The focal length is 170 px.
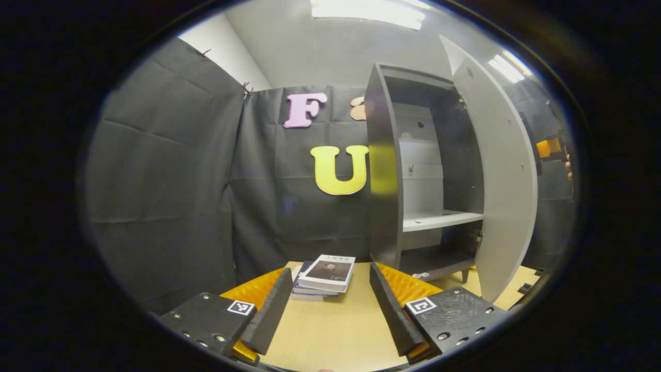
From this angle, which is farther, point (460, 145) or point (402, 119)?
point (402, 119)

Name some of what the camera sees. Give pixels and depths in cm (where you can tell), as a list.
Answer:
- pale shelf (438, 219)
- bench (336, 325)
- cabinet (413, 170): 72.3 cm

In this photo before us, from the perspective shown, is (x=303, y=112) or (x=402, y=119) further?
(x=303, y=112)

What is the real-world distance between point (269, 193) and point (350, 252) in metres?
0.641

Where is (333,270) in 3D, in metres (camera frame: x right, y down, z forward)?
(0.016, 0.365, 0.564)

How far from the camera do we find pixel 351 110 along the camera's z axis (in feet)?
3.397

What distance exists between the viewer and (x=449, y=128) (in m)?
0.604

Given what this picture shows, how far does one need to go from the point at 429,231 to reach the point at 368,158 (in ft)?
1.936

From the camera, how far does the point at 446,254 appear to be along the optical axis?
0.521m

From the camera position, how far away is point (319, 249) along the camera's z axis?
0.941 meters

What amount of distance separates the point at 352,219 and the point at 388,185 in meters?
0.500

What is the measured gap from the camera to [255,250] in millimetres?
913

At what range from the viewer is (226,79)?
77.0 centimetres

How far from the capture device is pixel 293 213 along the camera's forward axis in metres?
0.955

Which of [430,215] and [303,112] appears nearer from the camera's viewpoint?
[430,215]

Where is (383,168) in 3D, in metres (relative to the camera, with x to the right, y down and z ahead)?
(0.185, -0.072, 0.533)

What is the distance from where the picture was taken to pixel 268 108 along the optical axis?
1028 mm

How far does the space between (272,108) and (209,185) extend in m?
0.746
